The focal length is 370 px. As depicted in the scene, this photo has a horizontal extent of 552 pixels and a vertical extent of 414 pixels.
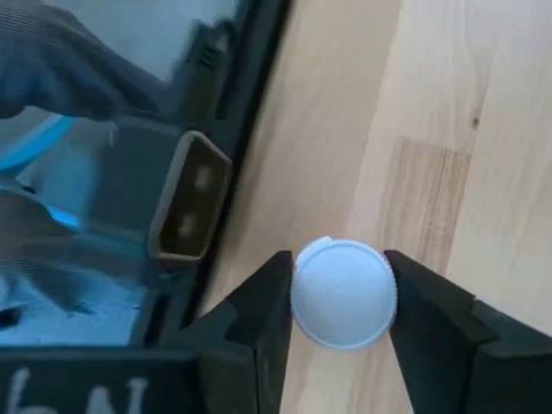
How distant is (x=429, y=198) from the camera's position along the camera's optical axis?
0.164 meters

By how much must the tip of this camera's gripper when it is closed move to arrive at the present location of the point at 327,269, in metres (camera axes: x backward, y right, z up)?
(0.014, -0.006, 0.003)

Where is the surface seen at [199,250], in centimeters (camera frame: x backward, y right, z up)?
(-14.9, -2.9, -1.7)

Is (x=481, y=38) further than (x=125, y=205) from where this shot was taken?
Yes

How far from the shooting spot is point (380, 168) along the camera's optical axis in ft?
0.553

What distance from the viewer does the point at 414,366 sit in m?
0.084

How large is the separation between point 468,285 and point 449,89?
9.1cm

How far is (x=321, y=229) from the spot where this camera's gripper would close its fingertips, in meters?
0.061

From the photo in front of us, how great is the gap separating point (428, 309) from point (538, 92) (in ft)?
0.483

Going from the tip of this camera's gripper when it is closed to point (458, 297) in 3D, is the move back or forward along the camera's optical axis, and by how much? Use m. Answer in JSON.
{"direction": "back", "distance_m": 0.036}

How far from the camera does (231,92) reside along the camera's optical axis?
0.582 feet

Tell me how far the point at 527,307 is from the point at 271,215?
0.387ft

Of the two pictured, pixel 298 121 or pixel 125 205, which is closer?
pixel 125 205

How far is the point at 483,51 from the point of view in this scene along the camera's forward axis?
0.557 ft

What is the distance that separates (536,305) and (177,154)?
0.157m

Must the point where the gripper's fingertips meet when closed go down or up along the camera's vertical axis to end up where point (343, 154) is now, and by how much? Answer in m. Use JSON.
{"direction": "up", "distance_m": 0.043}

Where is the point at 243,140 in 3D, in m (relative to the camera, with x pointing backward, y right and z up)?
(-0.178, -0.015, 0.031)

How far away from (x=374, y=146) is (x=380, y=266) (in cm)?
9.1

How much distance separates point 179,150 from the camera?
12.1 cm

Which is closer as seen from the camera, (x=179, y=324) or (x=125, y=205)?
(x=125, y=205)

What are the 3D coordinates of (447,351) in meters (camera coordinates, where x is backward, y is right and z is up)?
(-0.067, 0.032, -0.027)

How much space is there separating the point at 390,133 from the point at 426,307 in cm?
11.1

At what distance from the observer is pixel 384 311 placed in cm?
8.9

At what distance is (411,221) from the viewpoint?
163mm

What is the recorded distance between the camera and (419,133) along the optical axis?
0.552ft
